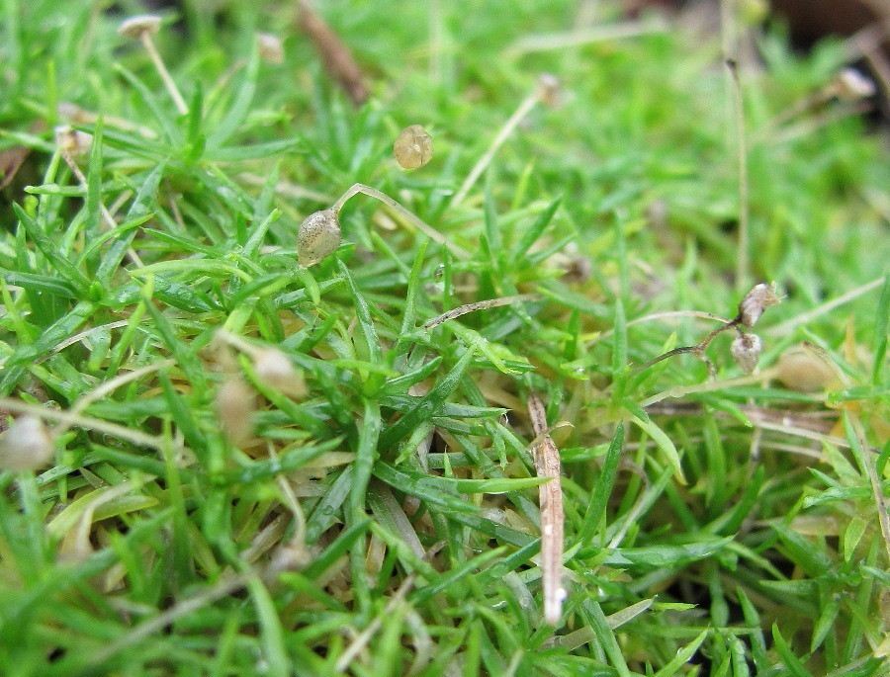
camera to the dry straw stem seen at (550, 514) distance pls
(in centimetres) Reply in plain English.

Its depth is about 5.2 centimeters.

